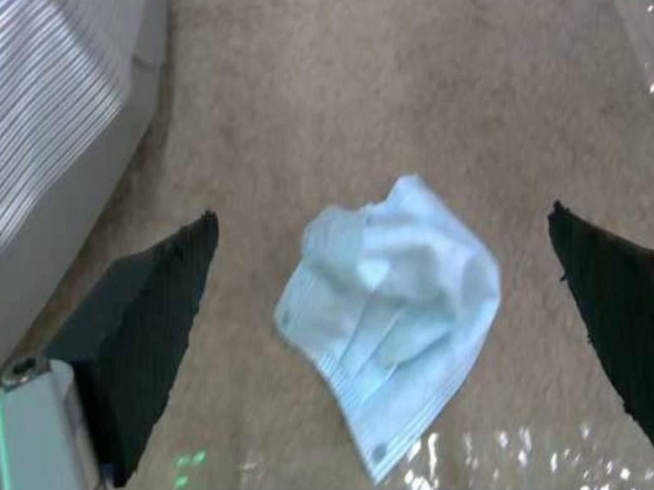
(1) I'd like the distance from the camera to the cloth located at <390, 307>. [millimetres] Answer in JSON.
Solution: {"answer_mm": 208}
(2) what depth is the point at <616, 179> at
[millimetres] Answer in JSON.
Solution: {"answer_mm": 239}
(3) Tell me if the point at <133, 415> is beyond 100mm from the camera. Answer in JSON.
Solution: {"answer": false}
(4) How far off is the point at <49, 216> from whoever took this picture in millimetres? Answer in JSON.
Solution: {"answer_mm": 197}
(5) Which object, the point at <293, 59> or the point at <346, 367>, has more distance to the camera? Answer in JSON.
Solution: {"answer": "point at <293, 59>"}
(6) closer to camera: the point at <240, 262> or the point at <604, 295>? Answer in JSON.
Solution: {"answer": "point at <604, 295>"}
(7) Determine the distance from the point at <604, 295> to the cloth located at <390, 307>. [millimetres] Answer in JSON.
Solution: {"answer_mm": 118}
